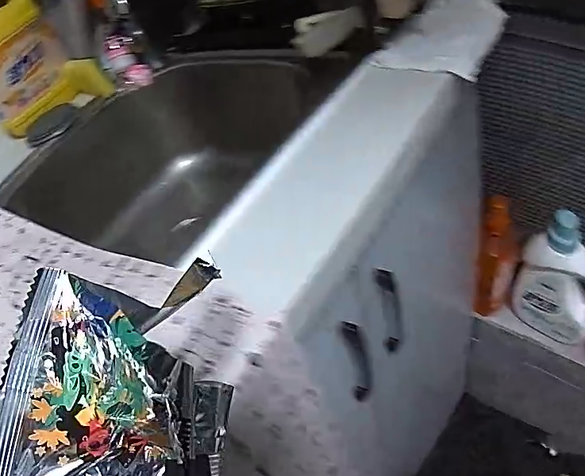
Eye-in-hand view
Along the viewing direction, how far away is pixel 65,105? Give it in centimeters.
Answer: 61.0 cm
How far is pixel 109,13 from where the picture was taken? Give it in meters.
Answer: 0.561 m
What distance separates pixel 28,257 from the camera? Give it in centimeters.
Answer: 39.7 cm
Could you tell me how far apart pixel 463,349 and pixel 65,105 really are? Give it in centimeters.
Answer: 80.1 cm
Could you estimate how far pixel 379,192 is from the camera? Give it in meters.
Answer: 0.352 m
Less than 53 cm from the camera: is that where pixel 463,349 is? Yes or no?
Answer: No
